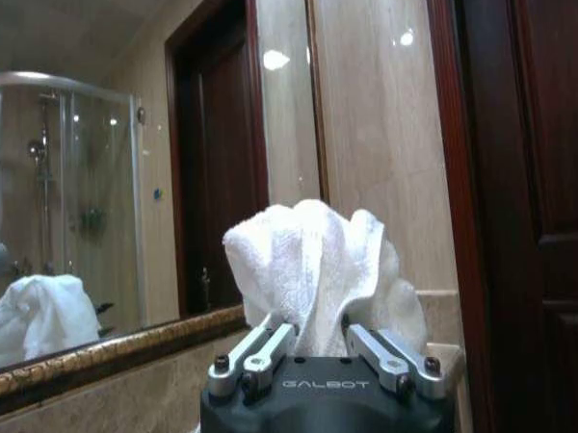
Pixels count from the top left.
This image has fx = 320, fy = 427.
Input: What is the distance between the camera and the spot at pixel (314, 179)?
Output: The camera is 1.253 metres from the spot at pixel (314, 179).
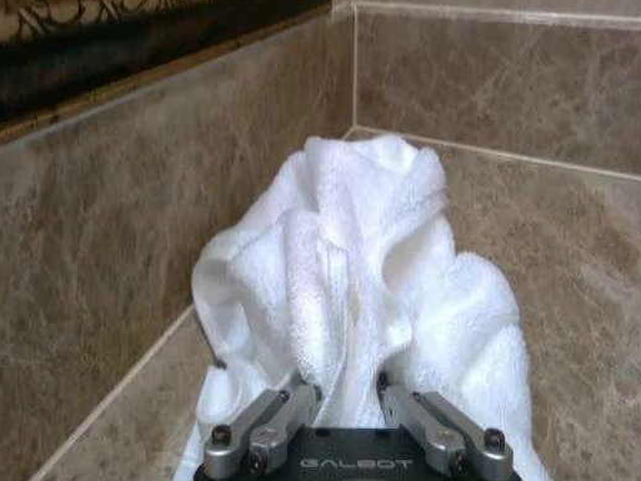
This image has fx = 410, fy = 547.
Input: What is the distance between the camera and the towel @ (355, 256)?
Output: The camera is 0.204 metres from the towel @ (355, 256).
